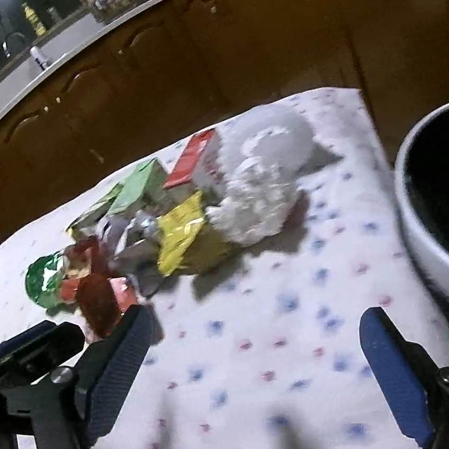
the white tissue located at (x=262, y=193) width:
0.050 m
point-to-point distance the yellow wrapper located at (x=192, y=245)–the white tissue located at (x=262, y=193):
0.061 m
depth to the white tissue located at (x=262, y=193):
0.223 m
